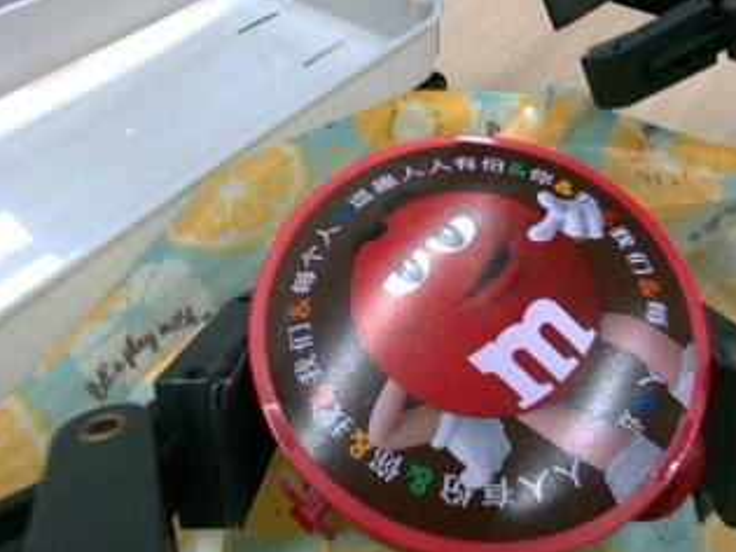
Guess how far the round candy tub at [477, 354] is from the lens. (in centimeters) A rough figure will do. about 7 cm
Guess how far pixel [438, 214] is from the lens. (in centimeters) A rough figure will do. about 8 cm
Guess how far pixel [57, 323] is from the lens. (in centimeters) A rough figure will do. about 20 cm
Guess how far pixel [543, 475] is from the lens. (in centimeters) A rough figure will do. about 6 cm
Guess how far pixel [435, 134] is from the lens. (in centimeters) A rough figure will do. about 18 cm
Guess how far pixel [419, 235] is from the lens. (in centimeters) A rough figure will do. about 8 cm
